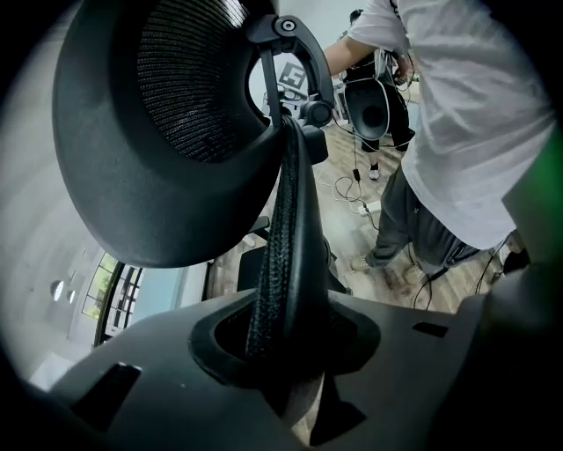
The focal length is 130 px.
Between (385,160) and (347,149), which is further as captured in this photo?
(347,149)

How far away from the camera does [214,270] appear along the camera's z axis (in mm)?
1828

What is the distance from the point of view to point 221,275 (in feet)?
5.671

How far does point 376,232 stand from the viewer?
1091 mm

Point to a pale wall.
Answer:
(35, 230)

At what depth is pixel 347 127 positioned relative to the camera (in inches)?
103.25

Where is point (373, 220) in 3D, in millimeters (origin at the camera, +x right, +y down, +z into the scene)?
(898, -40, 1163)

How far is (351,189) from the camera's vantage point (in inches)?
59.79

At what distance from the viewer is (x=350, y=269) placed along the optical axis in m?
1.020

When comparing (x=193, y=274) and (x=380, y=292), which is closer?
(x=380, y=292)

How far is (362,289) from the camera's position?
0.884 metres

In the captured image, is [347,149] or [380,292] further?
[347,149]

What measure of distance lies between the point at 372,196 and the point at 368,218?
0.315 meters

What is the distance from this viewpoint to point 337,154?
2125mm

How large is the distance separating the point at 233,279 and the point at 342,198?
170.4 cm

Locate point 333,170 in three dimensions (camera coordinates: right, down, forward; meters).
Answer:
(0.792, -0.836, 1.889)

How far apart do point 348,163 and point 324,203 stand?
90.5 cm

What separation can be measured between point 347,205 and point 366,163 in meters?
0.879
